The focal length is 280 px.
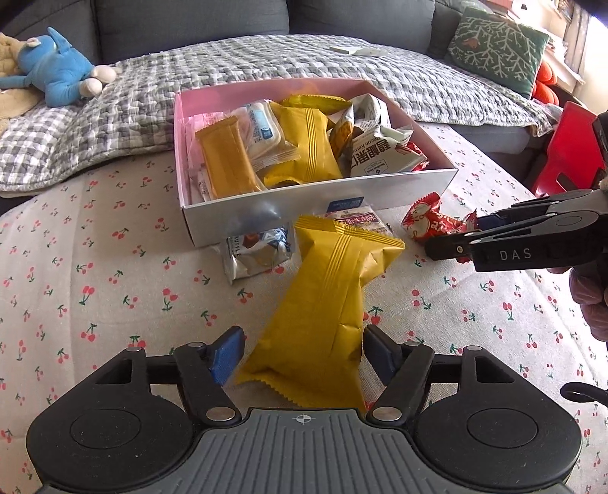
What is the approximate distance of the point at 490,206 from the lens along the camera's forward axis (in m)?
0.29

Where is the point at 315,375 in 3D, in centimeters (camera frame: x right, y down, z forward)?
(0.5, 5.4, 12.8)

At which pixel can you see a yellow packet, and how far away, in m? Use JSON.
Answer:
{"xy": [322, 304], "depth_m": 0.133}

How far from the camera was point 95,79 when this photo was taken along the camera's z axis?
0.35m

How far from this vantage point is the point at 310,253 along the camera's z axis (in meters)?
0.14

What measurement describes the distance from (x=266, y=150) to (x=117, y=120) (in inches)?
9.17

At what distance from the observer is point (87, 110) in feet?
0.97

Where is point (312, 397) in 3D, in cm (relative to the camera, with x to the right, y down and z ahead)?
(0.4, 6.7, 13.0)

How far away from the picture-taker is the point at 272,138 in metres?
0.23

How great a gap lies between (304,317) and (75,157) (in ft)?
1.14

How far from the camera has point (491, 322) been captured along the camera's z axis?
7.38 inches

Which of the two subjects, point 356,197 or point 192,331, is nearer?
point 192,331

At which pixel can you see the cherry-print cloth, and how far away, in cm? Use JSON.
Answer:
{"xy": [114, 304], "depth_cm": 17.8}

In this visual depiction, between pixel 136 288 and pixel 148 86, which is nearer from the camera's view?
pixel 136 288

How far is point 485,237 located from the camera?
6.07 inches

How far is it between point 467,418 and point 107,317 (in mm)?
220

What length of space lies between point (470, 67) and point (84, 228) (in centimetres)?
121.5

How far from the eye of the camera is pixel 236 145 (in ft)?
0.72

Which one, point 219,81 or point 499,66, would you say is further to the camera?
point 499,66
